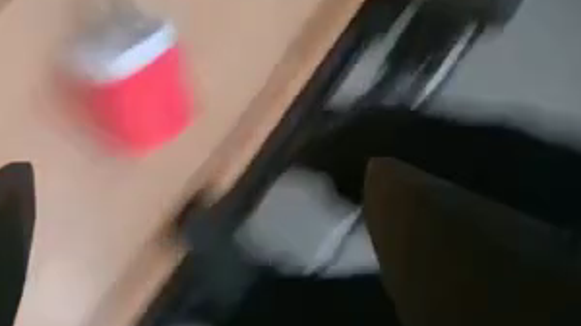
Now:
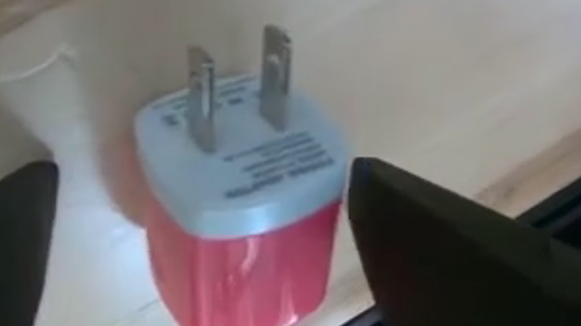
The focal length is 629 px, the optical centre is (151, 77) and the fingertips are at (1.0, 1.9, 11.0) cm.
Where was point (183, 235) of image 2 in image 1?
[102, 86]
